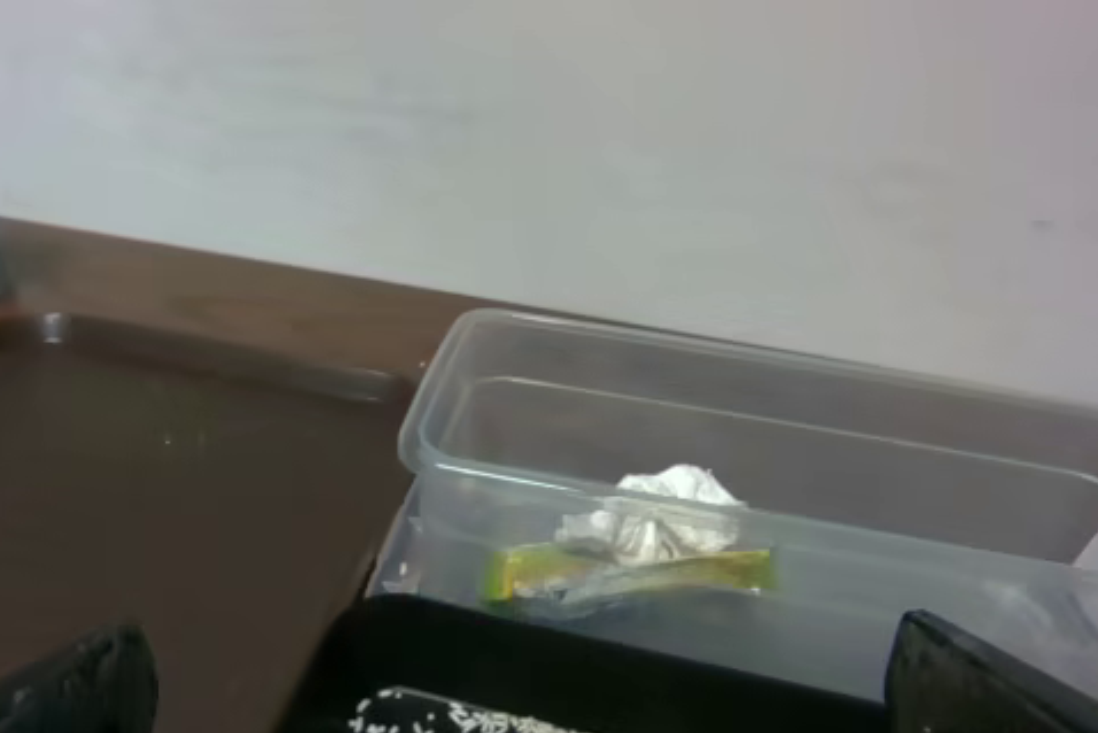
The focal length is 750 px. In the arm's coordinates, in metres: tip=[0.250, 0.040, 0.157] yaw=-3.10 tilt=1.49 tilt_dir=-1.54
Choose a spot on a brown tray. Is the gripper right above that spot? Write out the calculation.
Brown tray: at (70, 474)
Spot straight below the gripper: below the image
Error right in the image ≈ -0.205 m
Error up in the image ≈ 0.240 m
Image right, in the arm's axes = (cos(yaw), sin(yaw)) = (cos(-3.10), sin(-3.10)) = (-0.999, -0.042)
Image up, in the arm's axes = (-sin(yaw), cos(yaw)) = (0.042, -0.999)
Move = error right * image right + error up * image up = -0.205 * (-0.999, -0.042) + 0.240 * (0.042, -0.999) = (0.215, -0.231) m
Target = tip + move = (0.250, 0.040) + (0.215, -0.231) = (0.465, -0.191) m
Distance to move = sqrt(0.215^2 + (-0.231)^2) = 0.316 m
Lined up (within 0.02 m)? 0.316 >= 0.02, so no
